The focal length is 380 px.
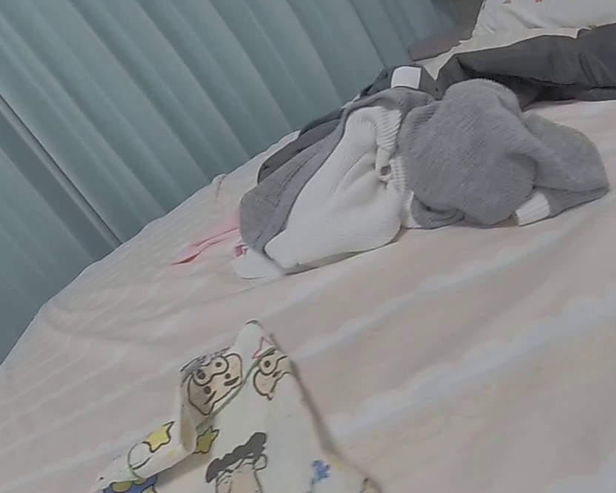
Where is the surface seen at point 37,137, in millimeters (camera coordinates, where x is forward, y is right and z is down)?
(1186, -923, -455)

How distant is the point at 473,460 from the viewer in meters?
0.138

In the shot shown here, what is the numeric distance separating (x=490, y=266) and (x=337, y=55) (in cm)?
135.8

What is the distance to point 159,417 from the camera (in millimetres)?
262

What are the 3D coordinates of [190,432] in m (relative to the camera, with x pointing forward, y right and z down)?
(0.199, -0.067, 0.108)

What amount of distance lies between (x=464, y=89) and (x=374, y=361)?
0.725 ft

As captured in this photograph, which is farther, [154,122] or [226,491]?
[154,122]

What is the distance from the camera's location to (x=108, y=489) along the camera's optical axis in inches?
7.10

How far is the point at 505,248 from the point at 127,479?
0.934 feet

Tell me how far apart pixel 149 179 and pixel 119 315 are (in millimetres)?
937

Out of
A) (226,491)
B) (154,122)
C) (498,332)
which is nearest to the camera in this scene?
(226,491)

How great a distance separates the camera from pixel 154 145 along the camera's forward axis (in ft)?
4.330

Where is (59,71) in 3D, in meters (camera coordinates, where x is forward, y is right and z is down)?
(1.157, -0.801, -0.664)

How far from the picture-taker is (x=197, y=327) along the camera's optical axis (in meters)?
0.359

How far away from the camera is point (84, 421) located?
0.311m

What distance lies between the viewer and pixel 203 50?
1281 millimetres

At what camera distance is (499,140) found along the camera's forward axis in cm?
25.9

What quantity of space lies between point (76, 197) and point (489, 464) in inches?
59.07

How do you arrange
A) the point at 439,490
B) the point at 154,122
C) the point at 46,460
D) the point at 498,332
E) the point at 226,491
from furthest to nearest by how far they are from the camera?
the point at 154,122, the point at 46,460, the point at 498,332, the point at 226,491, the point at 439,490

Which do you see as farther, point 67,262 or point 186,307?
point 67,262

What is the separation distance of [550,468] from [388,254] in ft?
0.667

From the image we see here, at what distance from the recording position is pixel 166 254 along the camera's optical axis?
0.690m
